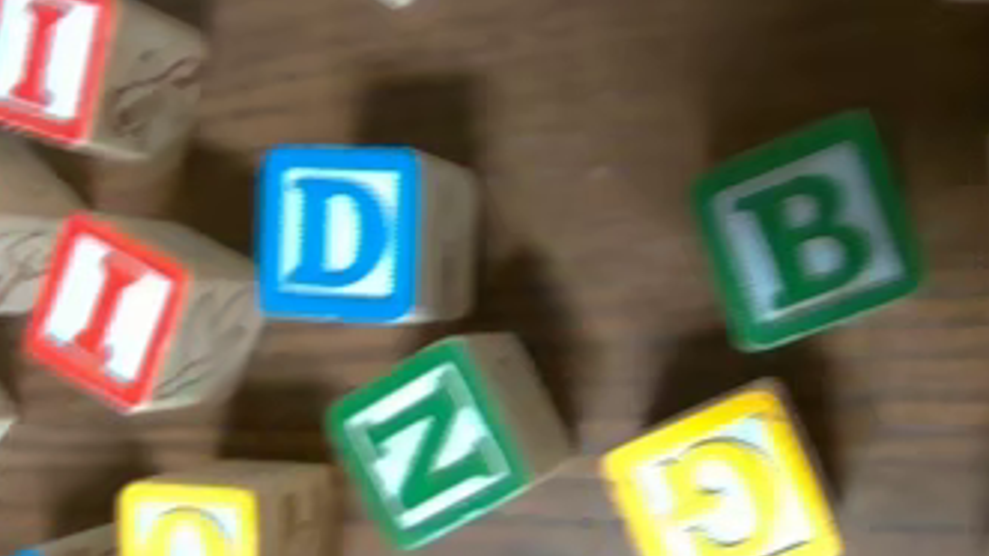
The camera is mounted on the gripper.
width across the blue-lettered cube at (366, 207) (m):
0.041
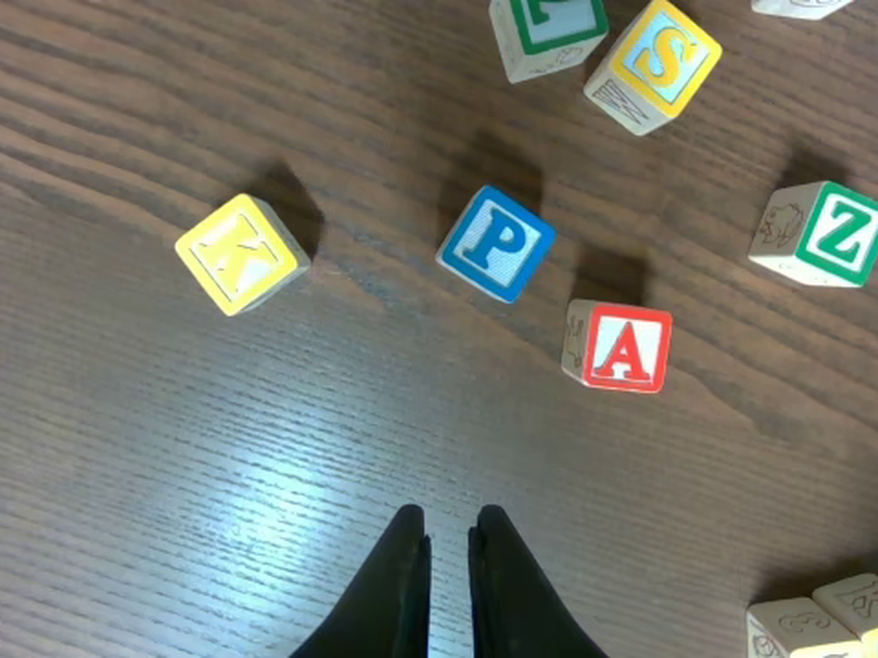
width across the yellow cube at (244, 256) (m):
0.033
